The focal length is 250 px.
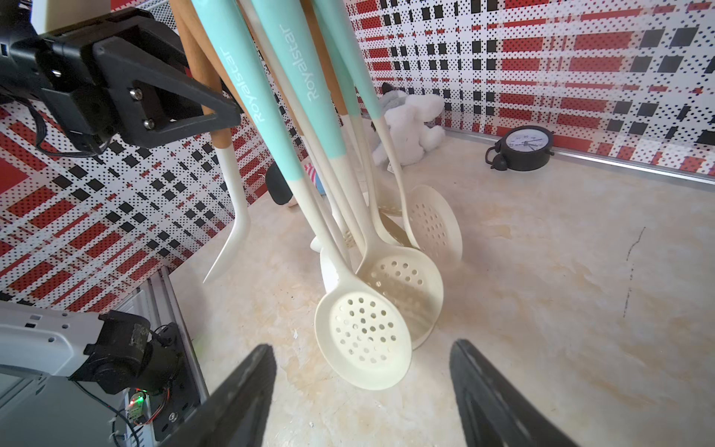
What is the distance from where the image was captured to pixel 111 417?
44.4cm

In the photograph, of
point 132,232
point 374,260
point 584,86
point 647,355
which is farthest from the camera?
point 132,232

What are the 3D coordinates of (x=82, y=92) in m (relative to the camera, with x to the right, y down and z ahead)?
(-0.174, -0.074, 0.156)

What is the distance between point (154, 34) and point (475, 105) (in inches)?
24.65

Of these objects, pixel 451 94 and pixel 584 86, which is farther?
pixel 451 94

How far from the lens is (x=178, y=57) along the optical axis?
0.188 meters

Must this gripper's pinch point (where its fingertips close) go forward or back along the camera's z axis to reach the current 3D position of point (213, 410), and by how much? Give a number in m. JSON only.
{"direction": "back", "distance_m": 0.032}

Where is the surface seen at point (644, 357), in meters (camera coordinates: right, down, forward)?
(0.323, 0.145, 0.283)

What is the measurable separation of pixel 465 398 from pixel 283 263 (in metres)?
0.510

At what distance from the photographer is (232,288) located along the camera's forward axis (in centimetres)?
55.3

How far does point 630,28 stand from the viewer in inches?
14.31

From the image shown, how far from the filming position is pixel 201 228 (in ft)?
2.358

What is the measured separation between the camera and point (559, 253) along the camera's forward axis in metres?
0.382

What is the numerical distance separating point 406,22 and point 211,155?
58.1 centimetres

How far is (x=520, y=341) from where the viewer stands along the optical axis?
329 millimetres

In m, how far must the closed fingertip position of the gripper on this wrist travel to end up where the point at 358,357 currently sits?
0.192

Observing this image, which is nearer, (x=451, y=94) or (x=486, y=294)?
(x=486, y=294)

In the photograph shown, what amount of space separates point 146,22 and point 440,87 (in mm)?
615

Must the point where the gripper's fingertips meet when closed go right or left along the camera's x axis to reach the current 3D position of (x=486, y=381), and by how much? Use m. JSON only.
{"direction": "right", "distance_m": 0.036}

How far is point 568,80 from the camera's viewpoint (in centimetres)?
45.5

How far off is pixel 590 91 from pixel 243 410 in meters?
0.636

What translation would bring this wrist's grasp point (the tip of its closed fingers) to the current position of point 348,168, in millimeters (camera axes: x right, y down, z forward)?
(-9, -84, 81)

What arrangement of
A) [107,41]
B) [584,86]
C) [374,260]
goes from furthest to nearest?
[584,86] > [374,260] > [107,41]

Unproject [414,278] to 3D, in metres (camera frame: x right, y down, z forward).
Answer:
(0.060, 0.060, 0.275)

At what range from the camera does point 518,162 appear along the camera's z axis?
48.9 cm

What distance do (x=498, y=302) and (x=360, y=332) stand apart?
23.0 centimetres

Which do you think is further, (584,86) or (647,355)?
(584,86)
